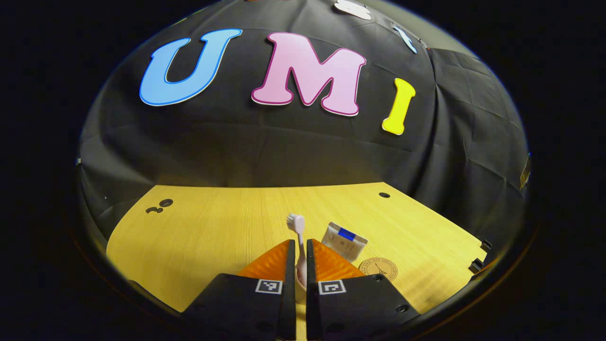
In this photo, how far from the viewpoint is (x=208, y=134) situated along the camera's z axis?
1.228 ft

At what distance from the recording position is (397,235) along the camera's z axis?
0.336 m

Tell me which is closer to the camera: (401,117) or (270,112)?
(270,112)

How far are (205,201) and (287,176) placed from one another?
11.70 inches

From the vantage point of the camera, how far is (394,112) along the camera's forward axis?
497 mm

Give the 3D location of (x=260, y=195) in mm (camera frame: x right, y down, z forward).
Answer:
(-139, 76, 484)

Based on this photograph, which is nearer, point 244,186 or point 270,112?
point 270,112

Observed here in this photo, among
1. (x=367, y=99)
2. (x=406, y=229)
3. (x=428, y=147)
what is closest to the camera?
(x=406, y=229)

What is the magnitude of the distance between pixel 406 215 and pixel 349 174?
29.9 centimetres

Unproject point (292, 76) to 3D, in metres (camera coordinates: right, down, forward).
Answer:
(-0.027, -0.322, 0.351)

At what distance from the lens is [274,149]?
0.465m

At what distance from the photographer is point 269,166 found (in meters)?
0.494

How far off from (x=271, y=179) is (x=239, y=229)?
0.816ft

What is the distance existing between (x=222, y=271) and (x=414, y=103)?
37.20 inches

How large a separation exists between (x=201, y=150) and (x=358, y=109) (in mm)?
536

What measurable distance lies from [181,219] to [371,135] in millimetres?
704

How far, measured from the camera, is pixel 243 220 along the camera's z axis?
0.351 m

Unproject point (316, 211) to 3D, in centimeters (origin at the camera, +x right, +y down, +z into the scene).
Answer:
(4.1, 12.2, 43.5)

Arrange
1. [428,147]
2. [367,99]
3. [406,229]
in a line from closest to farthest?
[406,229]
[367,99]
[428,147]

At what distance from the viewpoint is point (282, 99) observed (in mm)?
382

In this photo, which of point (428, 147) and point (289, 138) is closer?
point (289, 138)

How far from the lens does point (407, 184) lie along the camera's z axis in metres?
0.732

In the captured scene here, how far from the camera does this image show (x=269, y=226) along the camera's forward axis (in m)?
0.349
